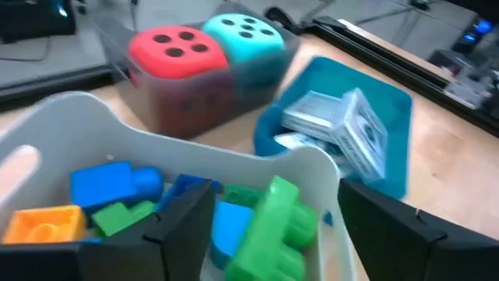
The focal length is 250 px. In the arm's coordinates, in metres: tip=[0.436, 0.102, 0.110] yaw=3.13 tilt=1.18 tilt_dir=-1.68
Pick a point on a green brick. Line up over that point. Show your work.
Green brick: at (277, 229)
Where the gripper would land: (249, 238)
Error right in the picture ≈ 0.017 m
Error up in the picture ≈ 0.007 m
Picture right, in the arm's axes = (cos(yaw), sin(yaw)) = (cos(3.13), sin(3.13)) = (-1.000, 0.012)
Picture up, in the arm's axes = (-sin(yaw), cos(yaw)) = (-0.012, -1.000)
Move = error right · picture right + error up · picture up = 0.017 · (-1.000, 0.012) + 0.007 · (-0.012, -1.000) = (-0.017, -0.007) m
Goal = tip + move = (0.436, 0.102) + (-0.017, -0.007) = (0.419, 0.095) m
Distance to move = √((-0.017)² + (-0.007)²) = 0.018 m
Lined up before the move (within 0.02 m)? 0.018 < 0.02, so yes
